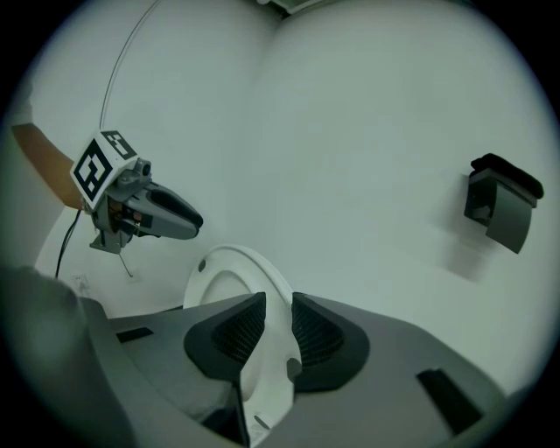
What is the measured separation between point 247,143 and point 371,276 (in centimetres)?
83.7

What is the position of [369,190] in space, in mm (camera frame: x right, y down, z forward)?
(251, -100, 320)

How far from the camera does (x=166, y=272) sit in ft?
2.049

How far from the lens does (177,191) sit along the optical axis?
59.0 cm

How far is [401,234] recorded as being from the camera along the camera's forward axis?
0.890 feet

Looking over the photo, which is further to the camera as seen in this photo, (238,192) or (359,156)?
(238,192)

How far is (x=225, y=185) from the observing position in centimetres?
79.3

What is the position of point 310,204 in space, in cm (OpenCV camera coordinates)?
(10.6, -7.5, 44.4)

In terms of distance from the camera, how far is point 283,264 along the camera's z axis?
1.737ft

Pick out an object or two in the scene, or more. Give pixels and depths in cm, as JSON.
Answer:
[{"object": "seat", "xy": [233, 281], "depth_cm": 21.5}]

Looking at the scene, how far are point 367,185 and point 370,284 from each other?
28.4cm

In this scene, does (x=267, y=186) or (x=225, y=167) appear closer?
(x=267, y=186)

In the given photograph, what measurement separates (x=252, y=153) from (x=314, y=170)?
39.2 centimetres

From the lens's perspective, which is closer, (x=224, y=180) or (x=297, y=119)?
(x=297, y=119)

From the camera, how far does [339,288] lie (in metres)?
0.383

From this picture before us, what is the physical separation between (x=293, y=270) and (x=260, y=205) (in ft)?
1.076

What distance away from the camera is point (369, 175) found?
0.316 metres

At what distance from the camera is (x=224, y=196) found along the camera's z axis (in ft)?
2.663
